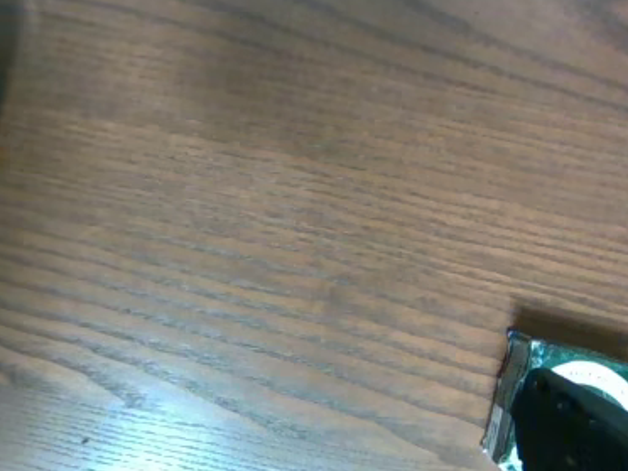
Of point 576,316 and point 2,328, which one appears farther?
point 576,316

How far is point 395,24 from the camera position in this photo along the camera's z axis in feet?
0.947

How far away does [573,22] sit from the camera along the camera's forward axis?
0.300 metres

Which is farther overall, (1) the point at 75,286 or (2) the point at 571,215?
(2) the point at 571,215

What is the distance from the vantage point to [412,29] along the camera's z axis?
0.290 m

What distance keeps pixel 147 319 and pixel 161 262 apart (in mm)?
30

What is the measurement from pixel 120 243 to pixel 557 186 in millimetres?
226

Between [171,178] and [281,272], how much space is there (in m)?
0.074

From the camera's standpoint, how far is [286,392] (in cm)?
27.9

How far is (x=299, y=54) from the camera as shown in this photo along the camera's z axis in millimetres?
283

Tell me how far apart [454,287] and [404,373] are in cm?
5.0

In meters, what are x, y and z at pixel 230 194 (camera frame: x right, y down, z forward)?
(-0.043, -0.021, 0.277)

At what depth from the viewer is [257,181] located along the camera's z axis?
0.915ft

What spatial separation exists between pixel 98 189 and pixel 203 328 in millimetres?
89

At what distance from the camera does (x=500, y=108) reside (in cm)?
29.4

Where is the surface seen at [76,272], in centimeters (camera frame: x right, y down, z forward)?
(-12.1, 1.9, 26.8)

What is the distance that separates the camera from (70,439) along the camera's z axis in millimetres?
267

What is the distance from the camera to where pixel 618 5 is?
302 mm

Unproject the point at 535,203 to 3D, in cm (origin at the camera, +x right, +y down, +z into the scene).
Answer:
(11.2, -1.7, 29.5)

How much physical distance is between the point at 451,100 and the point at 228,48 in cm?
11.9

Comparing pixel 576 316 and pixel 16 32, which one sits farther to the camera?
pixel 576 316
